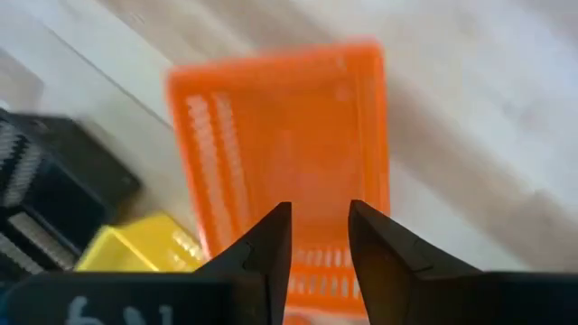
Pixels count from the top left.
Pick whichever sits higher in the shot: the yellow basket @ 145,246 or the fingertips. the fingertips
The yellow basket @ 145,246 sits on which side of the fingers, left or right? left
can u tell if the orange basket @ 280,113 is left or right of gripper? left
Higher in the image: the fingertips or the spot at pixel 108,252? the fingertips
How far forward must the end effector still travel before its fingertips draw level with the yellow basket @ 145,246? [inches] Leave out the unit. 2.8
